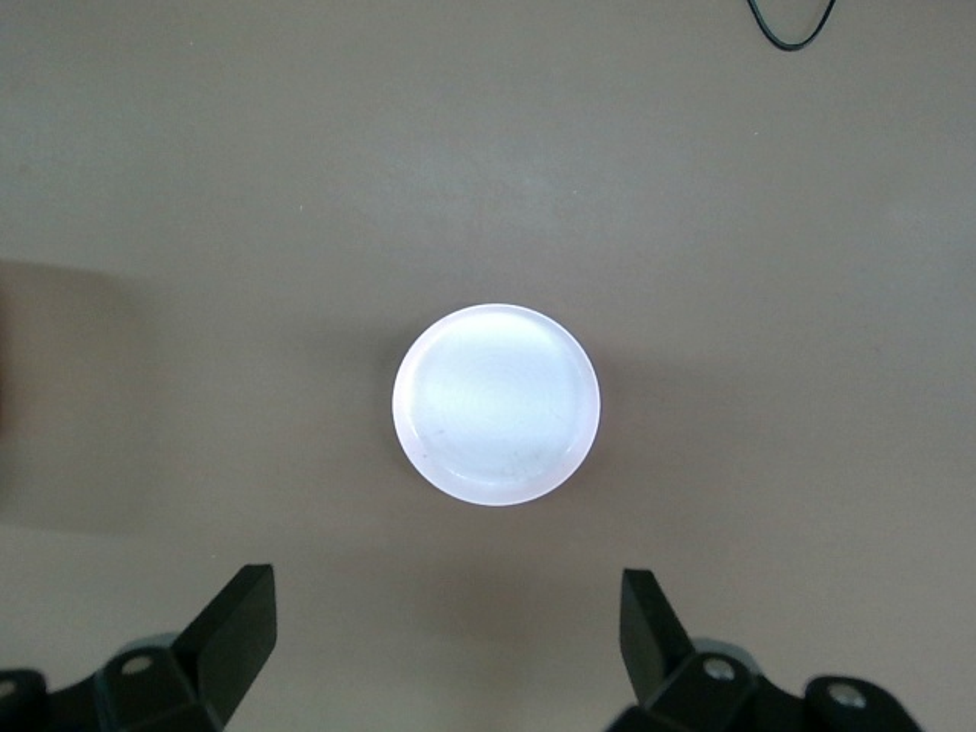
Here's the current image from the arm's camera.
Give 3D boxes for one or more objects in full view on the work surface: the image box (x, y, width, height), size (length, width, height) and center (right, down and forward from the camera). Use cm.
1. white round plate: [392, 303, 207, 203], [18.2, 18.1, 1.5], [0.7, 3.7, 54.0] cm

